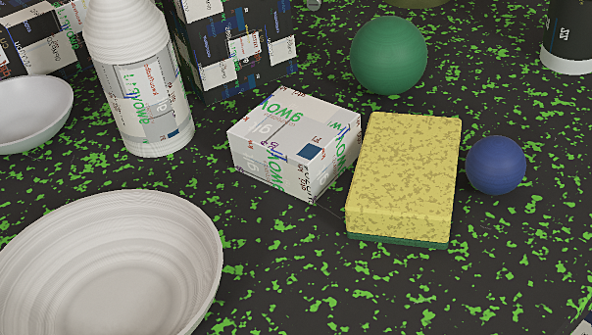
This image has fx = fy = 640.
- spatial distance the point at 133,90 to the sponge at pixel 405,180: 212 mm
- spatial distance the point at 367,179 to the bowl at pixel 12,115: 337 mm
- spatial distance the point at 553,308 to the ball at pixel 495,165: 103 mm
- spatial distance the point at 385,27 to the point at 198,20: 150 mm
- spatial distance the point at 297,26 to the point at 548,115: 272 mm
